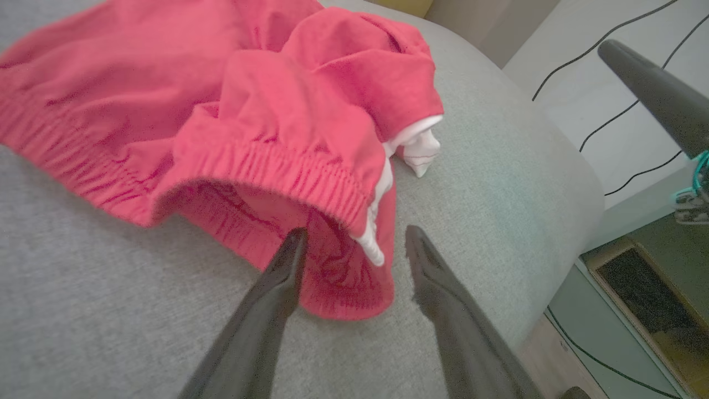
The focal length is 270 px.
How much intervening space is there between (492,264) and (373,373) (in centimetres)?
13.6

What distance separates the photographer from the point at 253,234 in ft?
0.40

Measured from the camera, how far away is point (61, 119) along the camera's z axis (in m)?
0.10

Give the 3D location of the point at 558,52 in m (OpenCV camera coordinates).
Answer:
(0.563, -0.440, 0.723)

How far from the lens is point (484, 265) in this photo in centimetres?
21.2

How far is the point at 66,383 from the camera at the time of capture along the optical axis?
0.272 ft

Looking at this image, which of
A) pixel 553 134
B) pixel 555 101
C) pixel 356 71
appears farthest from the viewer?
pixel 555 101

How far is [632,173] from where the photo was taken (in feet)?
2.23

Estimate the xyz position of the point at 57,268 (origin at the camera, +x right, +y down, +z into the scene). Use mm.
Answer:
(-110, 21, 94)

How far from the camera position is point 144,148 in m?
0.11

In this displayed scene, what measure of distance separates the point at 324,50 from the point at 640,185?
91.9 centimetres

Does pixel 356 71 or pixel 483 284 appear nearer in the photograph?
pixel 356 71

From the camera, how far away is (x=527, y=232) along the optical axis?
264 millimetres

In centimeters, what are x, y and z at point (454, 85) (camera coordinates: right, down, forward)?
(13.4, -17.0, 36.1)

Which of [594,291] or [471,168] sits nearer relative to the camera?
[471,168]

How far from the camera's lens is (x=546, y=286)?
254mm

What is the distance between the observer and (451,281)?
0.08 m

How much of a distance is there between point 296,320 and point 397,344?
0.198 feet

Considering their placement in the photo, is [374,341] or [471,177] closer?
[374,341]

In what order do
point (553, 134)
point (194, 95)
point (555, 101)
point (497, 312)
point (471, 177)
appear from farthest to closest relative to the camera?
1. point (555, 101)
2. point (553, 134)
3. point (471, 177)
4. point (497, 312)
5. point (194, 95)

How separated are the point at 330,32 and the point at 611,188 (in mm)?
917

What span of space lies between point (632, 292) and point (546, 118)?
50.9cm

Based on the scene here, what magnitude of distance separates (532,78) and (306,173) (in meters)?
0.96
